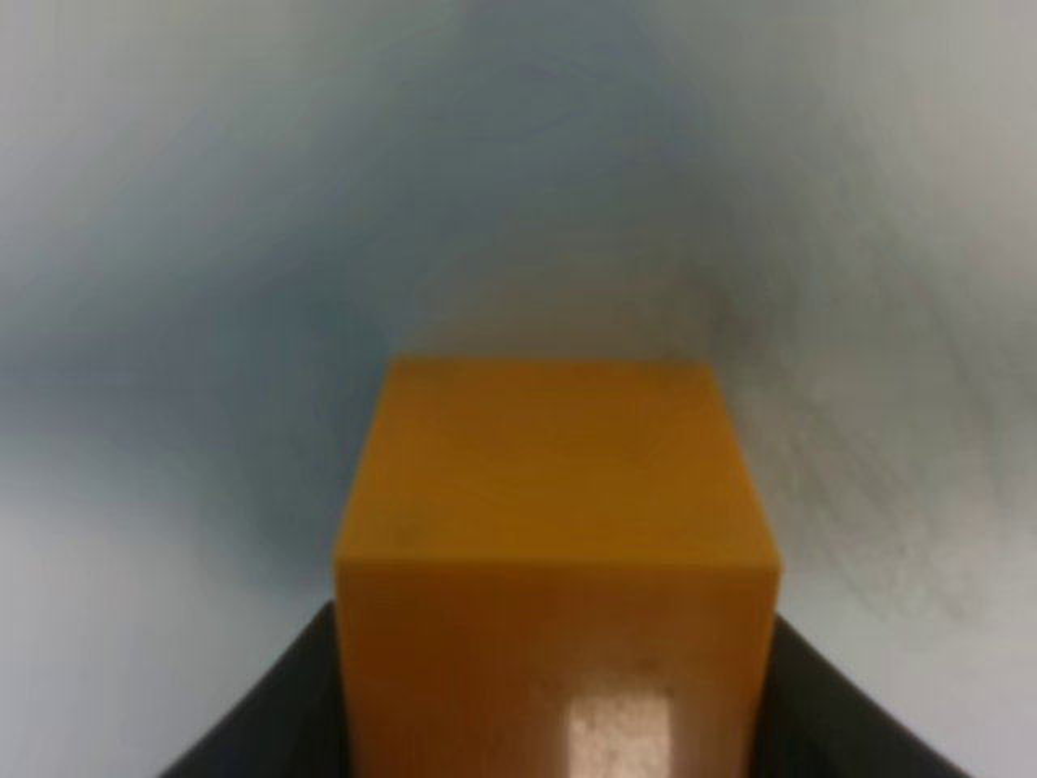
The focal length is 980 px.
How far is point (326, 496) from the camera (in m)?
0.146
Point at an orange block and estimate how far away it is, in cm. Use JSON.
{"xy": [559, 566], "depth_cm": 9.2}
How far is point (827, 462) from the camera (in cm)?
14.0
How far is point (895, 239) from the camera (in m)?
0.124
